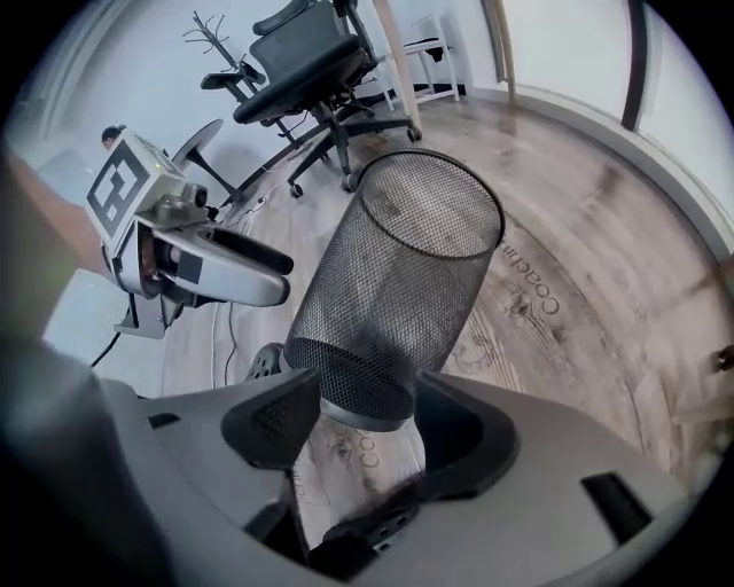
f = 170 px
* **the spot at pixel (231, 213) camera range (millimetres):** 1493
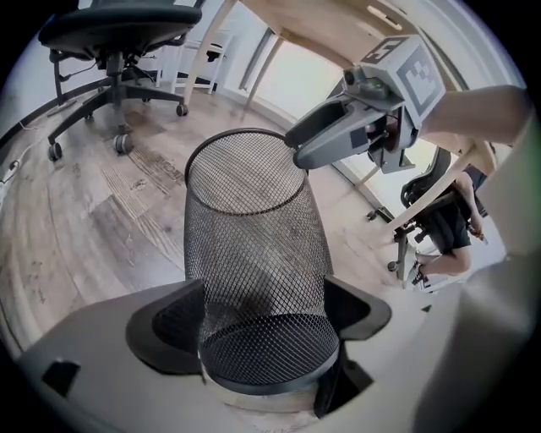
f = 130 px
* **the spot at pixel (374, 198) camera range (millimetres):** 998
